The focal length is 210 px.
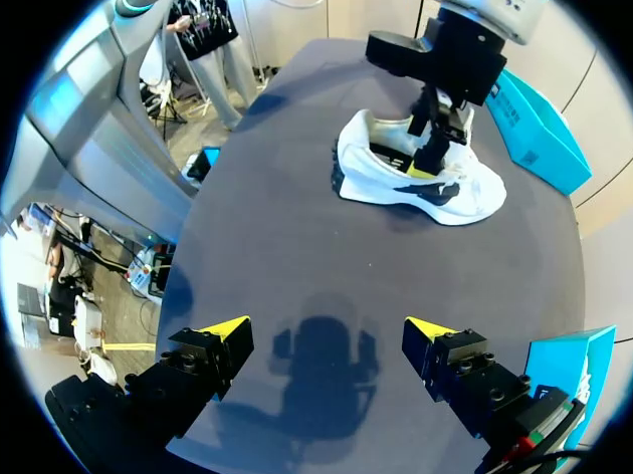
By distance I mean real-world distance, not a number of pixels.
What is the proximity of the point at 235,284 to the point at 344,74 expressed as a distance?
561 millimetres

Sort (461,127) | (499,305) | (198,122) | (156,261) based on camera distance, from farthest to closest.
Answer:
(198,122)
(156,261)
(499,305)
(461,127)

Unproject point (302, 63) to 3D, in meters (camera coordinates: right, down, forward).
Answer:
(-0.051, -0.532, 0.487)

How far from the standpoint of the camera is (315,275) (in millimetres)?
270

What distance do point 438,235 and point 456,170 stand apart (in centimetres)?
10.1

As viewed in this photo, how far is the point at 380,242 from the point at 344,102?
0.32 meters

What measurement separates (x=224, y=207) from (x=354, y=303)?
246mm

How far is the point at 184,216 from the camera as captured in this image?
0.64m

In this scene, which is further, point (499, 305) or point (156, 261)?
point (156, 261)

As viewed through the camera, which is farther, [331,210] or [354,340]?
[331,210]

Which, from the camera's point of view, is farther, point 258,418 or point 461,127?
point 258,418

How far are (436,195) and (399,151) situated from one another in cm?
8.6

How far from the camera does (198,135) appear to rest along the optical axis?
1529mm

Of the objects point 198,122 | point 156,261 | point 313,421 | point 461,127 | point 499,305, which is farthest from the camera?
point 198,122

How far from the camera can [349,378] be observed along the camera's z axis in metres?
0.22

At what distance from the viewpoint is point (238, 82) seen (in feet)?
3.85

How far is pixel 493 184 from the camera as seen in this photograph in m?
0.24

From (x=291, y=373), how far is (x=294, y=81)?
61.6cm

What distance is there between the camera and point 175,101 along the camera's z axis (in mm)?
1902

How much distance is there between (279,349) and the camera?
240mm

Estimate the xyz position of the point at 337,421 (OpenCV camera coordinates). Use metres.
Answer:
(0.023, 0.241, 0.198)

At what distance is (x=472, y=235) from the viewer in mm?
269

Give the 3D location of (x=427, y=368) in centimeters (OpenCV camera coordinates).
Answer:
(4.9, 5.9, 7.2)
